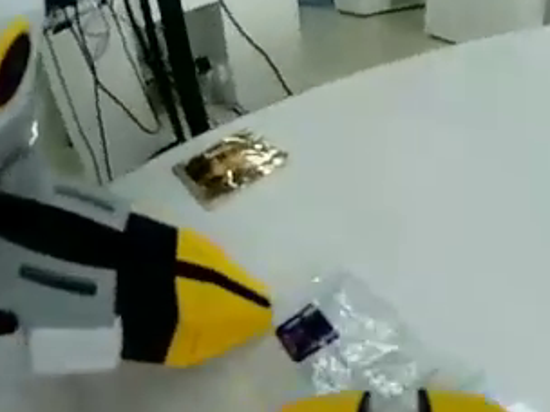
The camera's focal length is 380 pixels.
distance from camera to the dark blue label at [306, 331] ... 0.15 meters.
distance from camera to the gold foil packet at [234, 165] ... 0.26 meters.
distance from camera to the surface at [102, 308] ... 0.11 meters.
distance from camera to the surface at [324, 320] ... 0.15 meters.
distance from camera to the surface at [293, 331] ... 0.15 meters.
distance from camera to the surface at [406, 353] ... 0.13 meters.
